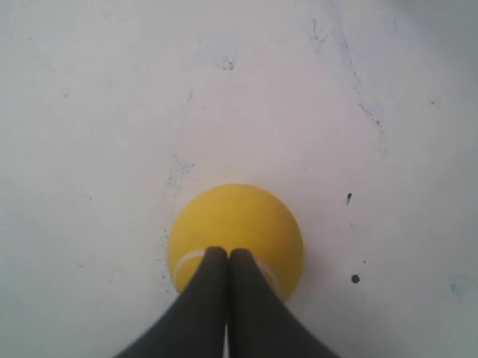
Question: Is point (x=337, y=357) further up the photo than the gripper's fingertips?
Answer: no

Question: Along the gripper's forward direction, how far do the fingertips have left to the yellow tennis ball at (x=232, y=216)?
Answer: 35mm

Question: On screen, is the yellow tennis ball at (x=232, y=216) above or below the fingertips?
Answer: above

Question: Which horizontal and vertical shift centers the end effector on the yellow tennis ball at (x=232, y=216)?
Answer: 3mm to the right, 3mm up

